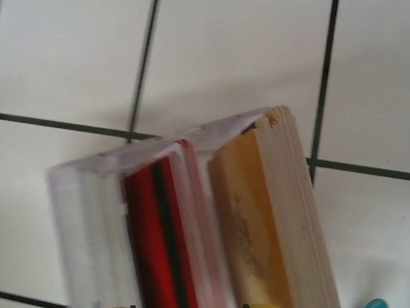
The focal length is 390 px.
<question>How far is the red card at pixel (169, 268) from me, looking through this camera? No need to be exact.</question>
<answer>15 cm</answer>
<question>How far is the tan wooden block at pixel (265, 219) from me, looking through this camera? No need to be exact.</question>
<answer>13 cm</answer>
<question>How far is the spot at (364, 250) from me, looking through this camera? No need to be exact.</question>
<answer>20 cm</answer>
<question>How far is the spot at (243, 207) from me, looking through this camera? No need to be exact.</question>
<answer>14 cm</answer>
